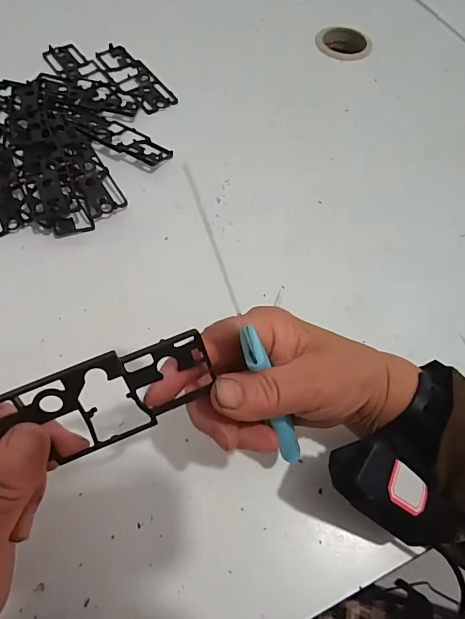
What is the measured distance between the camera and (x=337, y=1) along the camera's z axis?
1.848 ft

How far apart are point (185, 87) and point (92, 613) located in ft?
1.583

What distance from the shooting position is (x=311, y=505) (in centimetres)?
26.8

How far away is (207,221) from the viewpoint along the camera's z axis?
0.373 m

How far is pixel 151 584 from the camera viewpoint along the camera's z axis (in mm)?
243

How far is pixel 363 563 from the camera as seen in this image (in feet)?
0.825

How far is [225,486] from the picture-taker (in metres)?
0.268

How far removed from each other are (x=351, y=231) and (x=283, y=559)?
0.269 meters

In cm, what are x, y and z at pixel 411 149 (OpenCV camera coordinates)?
(18.9, -17.0, 43.4)

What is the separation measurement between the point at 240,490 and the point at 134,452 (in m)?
0.076

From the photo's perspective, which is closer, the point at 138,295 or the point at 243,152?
the point at 138,295

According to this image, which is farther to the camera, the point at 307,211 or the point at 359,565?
the point at 307,211

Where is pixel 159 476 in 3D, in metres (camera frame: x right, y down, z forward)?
(-0.048, 0.110, 0.270)

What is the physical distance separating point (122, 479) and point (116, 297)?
139mm

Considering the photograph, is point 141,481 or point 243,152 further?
point 243,152

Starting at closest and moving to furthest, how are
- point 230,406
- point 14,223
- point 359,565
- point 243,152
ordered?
point 230,406 < point 359,565 < point 14,223 < point 243,152

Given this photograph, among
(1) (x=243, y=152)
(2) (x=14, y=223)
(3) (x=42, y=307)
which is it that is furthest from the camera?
(1) (x=243, y=152)

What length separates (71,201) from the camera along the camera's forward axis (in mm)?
358

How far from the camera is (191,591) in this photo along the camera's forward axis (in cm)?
24.1

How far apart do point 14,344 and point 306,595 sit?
10.27 inches

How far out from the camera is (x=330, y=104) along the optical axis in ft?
1.499

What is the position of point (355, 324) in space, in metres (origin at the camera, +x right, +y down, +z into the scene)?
(0.099, 0.012, 0.329)
